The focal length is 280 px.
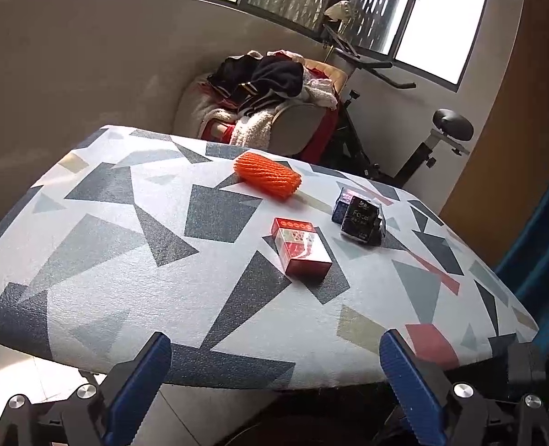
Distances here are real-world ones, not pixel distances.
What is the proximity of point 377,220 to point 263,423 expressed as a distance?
360 millimetres

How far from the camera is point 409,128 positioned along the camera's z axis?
1382 millimetres

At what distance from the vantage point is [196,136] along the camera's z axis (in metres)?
1.14

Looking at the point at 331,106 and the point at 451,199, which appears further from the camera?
the point at 331,106

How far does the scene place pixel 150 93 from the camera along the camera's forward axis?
110.8 cm

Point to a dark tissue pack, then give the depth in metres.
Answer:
(360, 221), 0.442 metres

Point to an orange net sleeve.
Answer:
[268,175]

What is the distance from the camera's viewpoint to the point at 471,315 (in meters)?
0.36

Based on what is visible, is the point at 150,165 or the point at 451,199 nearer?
the point at 150,165

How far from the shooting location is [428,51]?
1.32 metres

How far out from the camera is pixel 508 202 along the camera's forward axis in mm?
675

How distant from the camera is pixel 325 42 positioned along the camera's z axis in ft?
5.27

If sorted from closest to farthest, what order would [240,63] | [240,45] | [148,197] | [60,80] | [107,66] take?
[148,197], [60,80], [107,66], [240,63], [240,45]

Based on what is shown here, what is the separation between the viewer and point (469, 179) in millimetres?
767

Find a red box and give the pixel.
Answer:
[300, 253]

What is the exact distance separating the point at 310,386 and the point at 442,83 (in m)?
1.71

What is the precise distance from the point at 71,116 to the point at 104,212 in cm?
96.0

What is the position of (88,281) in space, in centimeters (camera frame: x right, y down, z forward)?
(-18.4, 5.3, 23.1)

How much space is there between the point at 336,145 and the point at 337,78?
369 millimetres

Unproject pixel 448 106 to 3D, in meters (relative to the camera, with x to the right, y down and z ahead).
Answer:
(0.916, -0.652, 1.207)
